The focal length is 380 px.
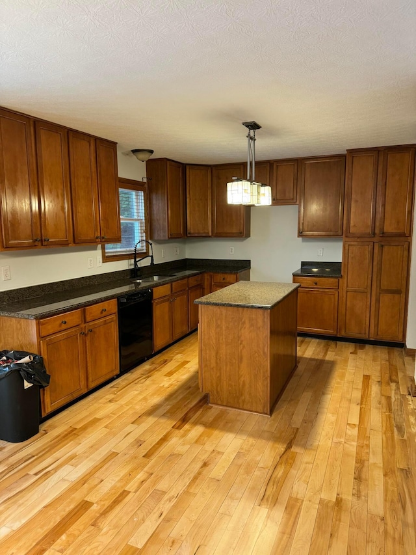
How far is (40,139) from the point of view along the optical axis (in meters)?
3.04

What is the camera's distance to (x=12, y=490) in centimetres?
219

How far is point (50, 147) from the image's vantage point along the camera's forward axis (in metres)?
3.13

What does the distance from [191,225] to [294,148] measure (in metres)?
1.82

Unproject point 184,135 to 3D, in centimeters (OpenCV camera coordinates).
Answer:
(-23, -137, 367)

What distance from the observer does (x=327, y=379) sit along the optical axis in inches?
145

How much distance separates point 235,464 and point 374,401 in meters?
1.49

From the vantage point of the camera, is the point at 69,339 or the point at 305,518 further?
the point at 69,339

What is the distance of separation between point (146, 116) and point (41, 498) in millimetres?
2699

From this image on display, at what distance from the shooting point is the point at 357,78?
2.27 m

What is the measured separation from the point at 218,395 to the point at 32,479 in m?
1.45

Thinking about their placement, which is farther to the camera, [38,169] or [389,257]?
[389,257]

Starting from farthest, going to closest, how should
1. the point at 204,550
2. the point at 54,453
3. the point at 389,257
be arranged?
1. the point at 389,257
2. the point at 54,453
3. the point at 204,550

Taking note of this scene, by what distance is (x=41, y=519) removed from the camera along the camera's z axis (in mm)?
1967

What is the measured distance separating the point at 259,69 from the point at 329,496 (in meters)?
2.42

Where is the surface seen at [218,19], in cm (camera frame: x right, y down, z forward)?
(4, -110, 162)

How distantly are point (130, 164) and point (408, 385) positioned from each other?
380 centimetres

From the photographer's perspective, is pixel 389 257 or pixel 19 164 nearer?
pixel 19 164

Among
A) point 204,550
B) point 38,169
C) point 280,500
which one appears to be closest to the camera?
point 204,550

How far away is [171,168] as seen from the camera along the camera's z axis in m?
4.99

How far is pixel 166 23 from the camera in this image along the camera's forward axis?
165 cm

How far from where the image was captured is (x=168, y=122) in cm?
320

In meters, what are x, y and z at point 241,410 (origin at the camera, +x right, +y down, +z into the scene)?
(0.27, 1.08, 3.08)
